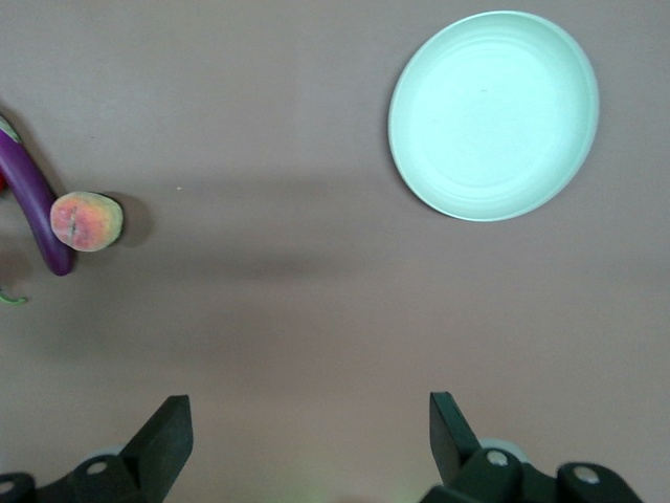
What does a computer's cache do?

It keeps frequently used data close at hand so it can be accessed faster.

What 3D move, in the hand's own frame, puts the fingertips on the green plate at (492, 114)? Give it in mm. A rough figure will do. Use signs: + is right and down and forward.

[194, -184, 327]

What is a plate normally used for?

Serving food

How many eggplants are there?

One

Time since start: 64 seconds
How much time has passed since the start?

64 seconds have passed since the start.

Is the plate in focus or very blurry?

In focus

